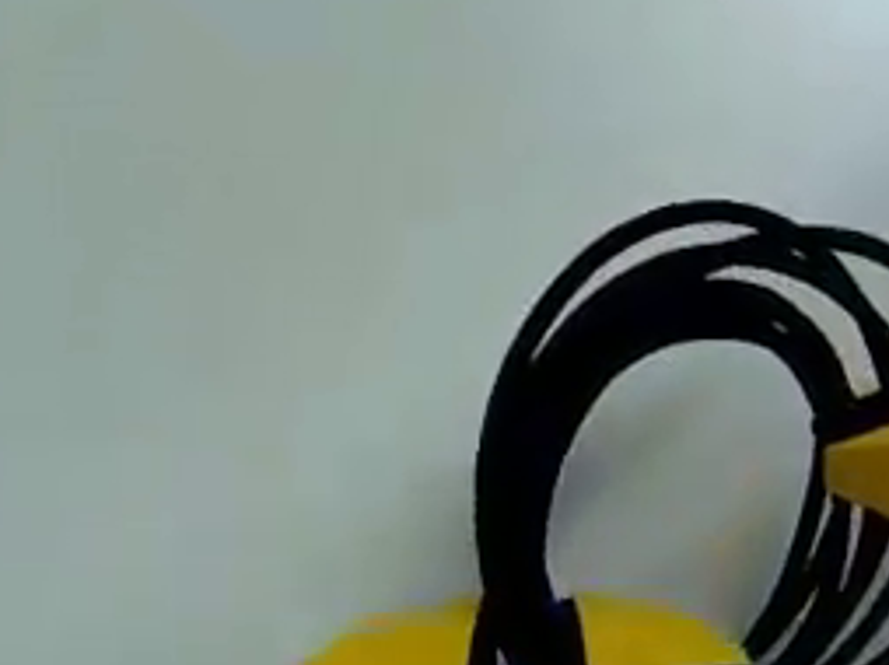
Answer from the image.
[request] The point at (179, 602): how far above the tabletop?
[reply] 0.0 cm
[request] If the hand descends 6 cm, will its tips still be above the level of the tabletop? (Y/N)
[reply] N
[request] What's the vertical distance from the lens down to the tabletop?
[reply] 15.1 cm
